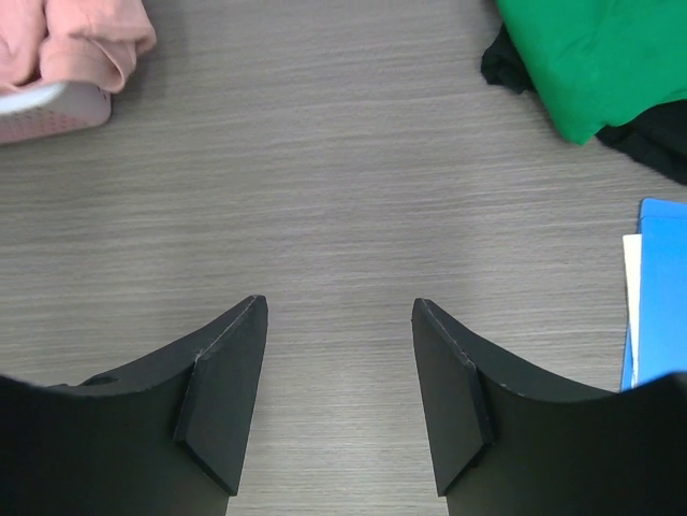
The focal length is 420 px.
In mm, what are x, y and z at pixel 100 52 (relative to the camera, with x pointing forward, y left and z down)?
(323, 190, -159)

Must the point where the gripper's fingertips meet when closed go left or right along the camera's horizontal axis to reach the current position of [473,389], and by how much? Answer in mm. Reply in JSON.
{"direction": "right", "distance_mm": 28}

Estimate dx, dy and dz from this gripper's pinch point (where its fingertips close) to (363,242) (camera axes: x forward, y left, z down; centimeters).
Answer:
(22.1, -1.9, -3.1)

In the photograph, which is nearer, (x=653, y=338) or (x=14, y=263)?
(x=653, y=338)

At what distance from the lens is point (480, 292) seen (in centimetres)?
35.3

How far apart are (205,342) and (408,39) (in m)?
0.386

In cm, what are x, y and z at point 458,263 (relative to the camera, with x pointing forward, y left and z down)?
(35.9, -9.7, 0.5)

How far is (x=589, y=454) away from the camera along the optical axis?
49mm

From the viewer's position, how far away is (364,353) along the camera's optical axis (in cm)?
35.5

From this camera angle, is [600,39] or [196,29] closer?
[600,39]

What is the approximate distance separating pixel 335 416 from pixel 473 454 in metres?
0.287

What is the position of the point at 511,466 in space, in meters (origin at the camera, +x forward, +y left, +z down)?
(0.066, -0.027, 0.033)

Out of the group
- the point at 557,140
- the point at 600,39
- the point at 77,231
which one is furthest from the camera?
the point at 77,231

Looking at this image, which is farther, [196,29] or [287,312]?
[196,29]

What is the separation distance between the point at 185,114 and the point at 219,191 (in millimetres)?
89

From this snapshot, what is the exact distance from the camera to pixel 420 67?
1.285 ft

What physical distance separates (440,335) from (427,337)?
0.053 feet

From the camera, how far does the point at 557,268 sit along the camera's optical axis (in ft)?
1.150

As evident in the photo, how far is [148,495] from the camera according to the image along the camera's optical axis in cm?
6.9

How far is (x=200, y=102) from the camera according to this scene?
40.8 cm

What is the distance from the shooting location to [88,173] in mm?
407

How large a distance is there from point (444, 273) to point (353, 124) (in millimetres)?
160

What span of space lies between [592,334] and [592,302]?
26mm

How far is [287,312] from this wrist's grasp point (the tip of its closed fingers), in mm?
225

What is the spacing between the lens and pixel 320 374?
35.5cm

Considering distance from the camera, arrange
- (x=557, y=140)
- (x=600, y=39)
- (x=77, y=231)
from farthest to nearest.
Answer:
(x=77, y=231) > (x=557, y=140) > (x=600, y=39)

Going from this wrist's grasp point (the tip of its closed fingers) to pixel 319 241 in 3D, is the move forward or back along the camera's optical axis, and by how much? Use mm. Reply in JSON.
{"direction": "forward", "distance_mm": 225}
